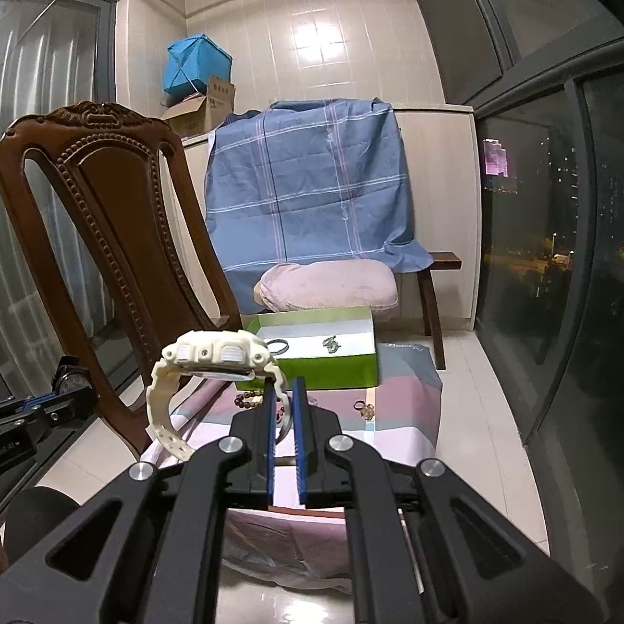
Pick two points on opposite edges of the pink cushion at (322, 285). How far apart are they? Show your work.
True size ≈ 39.6 cm
Endpoints: (259, 280), (396, 291)
Apparent size = √((396 − 259)² + (291 − 280)²) = 137 px
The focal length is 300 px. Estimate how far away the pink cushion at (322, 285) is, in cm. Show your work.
Depth = focal length × true size ÷ apparent size = 300 × 39.6 ÷ 137 = 86.7 cm
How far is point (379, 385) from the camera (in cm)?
50.3
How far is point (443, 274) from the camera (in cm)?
126.0
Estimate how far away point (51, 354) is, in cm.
106.0
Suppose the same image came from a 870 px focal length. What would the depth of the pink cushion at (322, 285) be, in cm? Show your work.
Depth = focal length × true size ÷ apparent size = 870 × 39.6 ÷ 137 = 251.5 cm
